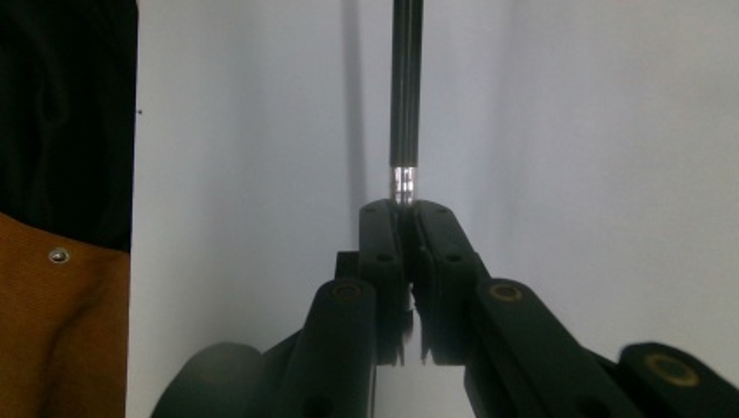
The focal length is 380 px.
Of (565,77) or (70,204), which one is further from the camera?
(70,204)

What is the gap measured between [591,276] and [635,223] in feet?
0.097

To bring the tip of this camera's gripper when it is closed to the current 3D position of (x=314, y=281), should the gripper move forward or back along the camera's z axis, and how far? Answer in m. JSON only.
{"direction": "forward", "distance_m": 0.059}

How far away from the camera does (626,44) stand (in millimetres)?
166

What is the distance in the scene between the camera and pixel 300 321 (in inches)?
6.73

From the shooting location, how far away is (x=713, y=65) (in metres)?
0.163

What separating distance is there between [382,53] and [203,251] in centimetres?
12.3

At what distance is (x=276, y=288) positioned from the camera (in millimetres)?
172

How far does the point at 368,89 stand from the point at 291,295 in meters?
0.100

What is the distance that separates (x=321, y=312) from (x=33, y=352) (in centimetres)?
25.8

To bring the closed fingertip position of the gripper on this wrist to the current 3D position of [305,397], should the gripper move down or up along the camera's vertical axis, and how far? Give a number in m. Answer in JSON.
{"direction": "down", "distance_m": 0.017}

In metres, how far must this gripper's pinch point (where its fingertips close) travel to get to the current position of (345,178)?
0.065

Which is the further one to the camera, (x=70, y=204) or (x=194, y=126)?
(x=70, y=204)

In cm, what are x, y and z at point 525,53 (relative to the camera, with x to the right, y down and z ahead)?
(7.0, -6.9, 16.8)

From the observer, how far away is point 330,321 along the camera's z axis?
0.062 meters

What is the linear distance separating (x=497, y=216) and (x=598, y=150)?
53 mm

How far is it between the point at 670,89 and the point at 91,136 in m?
0.309

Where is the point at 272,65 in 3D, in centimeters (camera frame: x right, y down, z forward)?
(-4.4, -6.6, 17.5)

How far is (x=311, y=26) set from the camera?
174 millimetres

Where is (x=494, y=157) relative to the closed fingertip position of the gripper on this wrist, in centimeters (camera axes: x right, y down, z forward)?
(4.7, -2.9, 5.6)

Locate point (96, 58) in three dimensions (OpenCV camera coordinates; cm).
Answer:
(-18.8, -10.4, 25.9)

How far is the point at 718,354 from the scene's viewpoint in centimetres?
16.1

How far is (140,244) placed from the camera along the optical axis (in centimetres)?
17.5

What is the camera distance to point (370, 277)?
0.076 m
